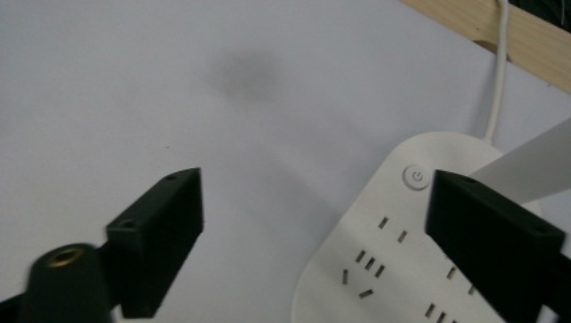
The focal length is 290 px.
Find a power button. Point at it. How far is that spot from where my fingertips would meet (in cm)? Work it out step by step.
Where the fingertips would meet: pixel (308, 178), depth ≈ 11.2 cm
Power button: pixel (415, 175), depth ≈ 18.1 cm
Forward = object depth − fingertip depth = 18.1 − 11.2 = 6.9 cm
Right of the fingertips ≈ 7.2 cm
Down from the fingertips ≈ 0.2 cm
Straight-line distance = √(forward² + right² + down²) = √(6.9² + 7.2² + 0.2²) = 10.0 cm
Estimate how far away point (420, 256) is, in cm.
16.3
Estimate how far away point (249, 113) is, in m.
0.235
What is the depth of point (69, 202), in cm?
21.1
